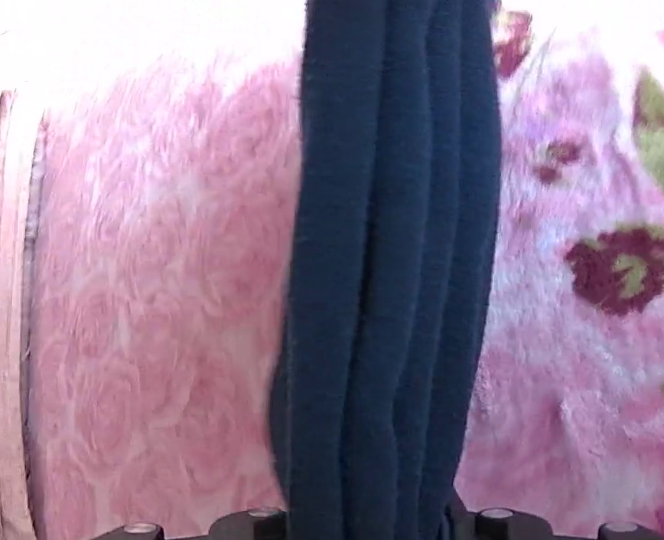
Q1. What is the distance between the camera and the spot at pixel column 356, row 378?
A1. 8.3 cm

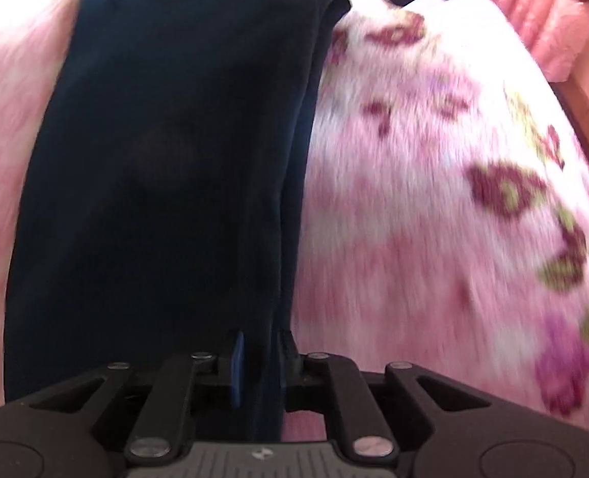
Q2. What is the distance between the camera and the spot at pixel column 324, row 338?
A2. 19.6 cm

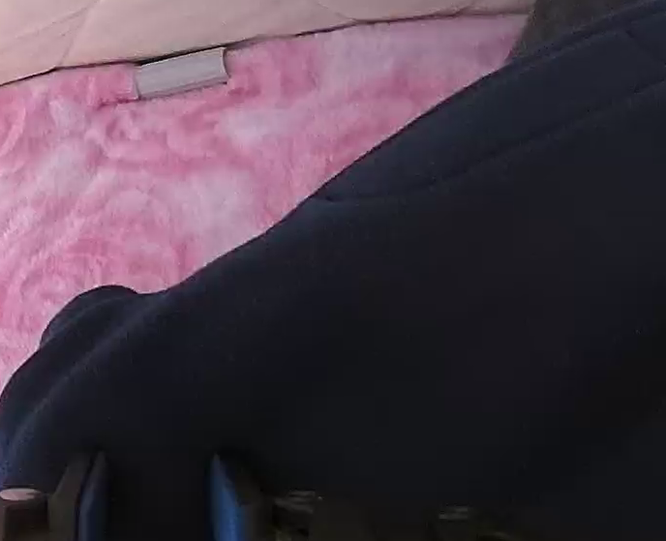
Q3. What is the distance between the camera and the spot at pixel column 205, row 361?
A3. 13.7 cm

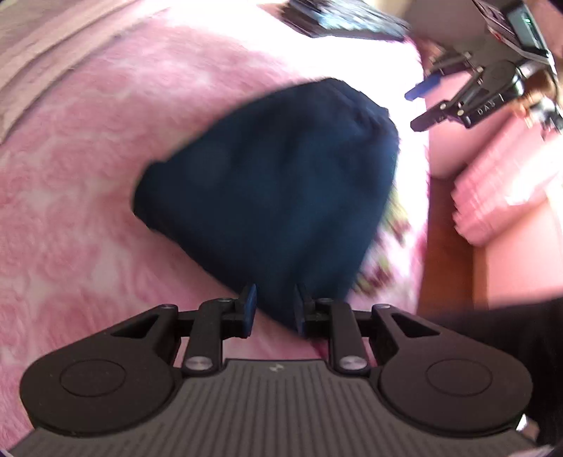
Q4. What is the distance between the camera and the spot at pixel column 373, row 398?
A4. 4.9 cm

